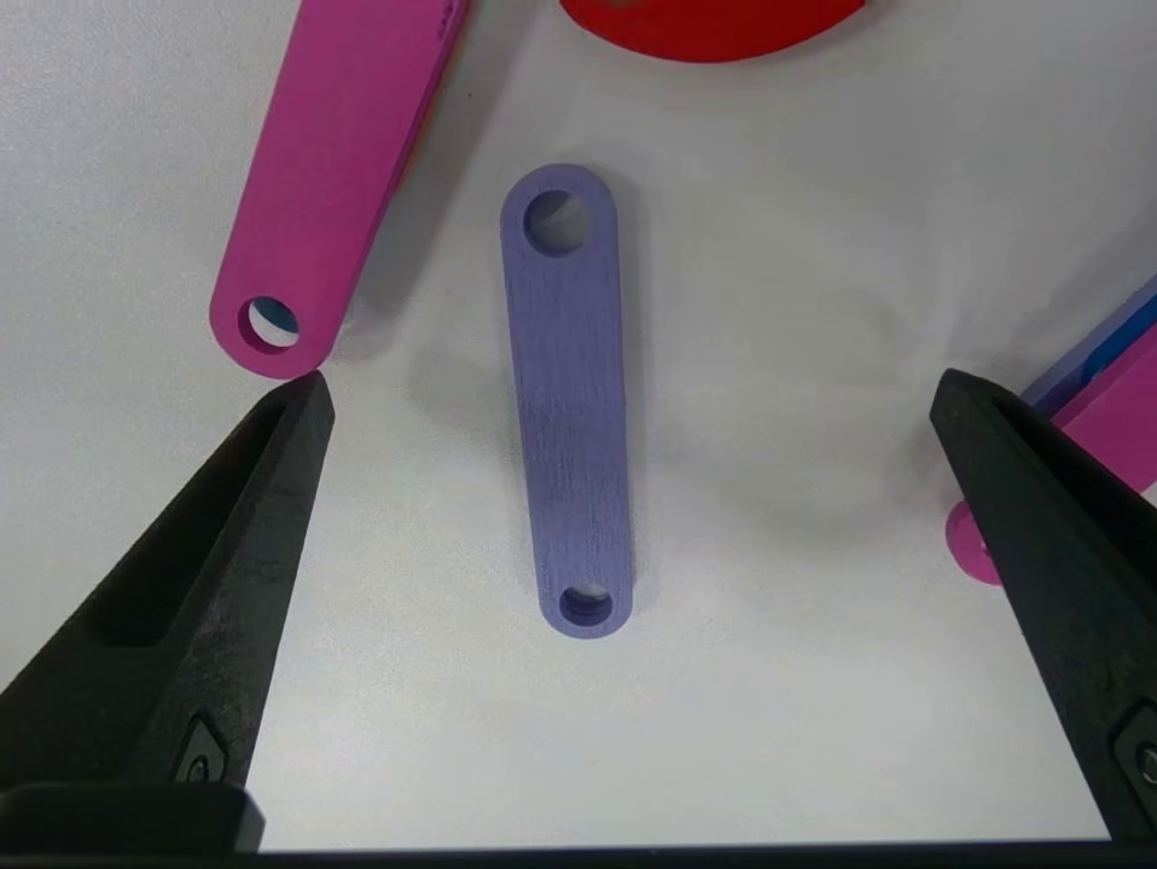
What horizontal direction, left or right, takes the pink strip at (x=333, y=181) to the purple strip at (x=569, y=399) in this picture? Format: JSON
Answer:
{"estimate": "right"}
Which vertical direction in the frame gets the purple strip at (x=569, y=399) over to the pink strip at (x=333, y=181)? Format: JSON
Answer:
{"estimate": "up"}
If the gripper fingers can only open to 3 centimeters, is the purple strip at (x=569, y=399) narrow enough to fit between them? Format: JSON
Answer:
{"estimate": true}
